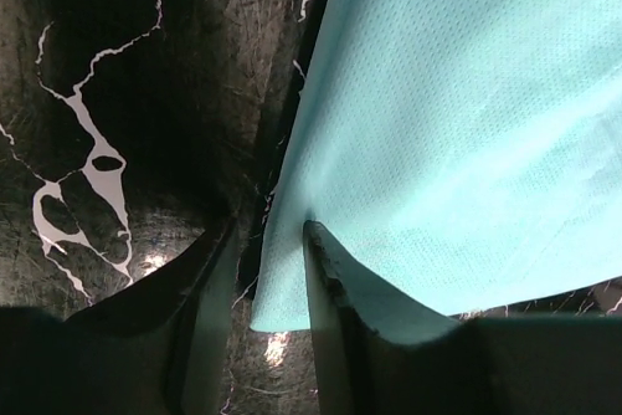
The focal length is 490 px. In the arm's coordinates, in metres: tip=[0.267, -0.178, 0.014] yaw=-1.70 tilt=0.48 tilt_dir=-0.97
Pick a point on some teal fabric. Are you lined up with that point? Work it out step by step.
Teal fabric: pixel (478, 148)
Going straight down, the gripper lands at: (265, 233)
Offset right in the picture ≈ 0.066 m
Offset up in the picture ≈ 0.024 m
Picture right, in the arm's axes = (cos(yaw), sin(yaw)) = (cos(-1.70), sin(-1.70)) = (-0.129, -0.992)
Picture up, in the arm's axes = (-sin(yaw), cos(yaw)) = (0.992, -0.129)
Move = offset right × picture right + offset up × picture up = 0.066 × (-0.129, -0.992) + 0.024 × (0.992, -0.129) = (0.015, -0.069) m
New position = tip + move = (0.267, -0.178) + (0.015, -0.069) = (0.282, -0.247) m
Distance to move = √(0.015² + (-0.069)²) = 0.071 m
Lined up (within 0.02 m)? 0.071 ≥ 0.02, so no
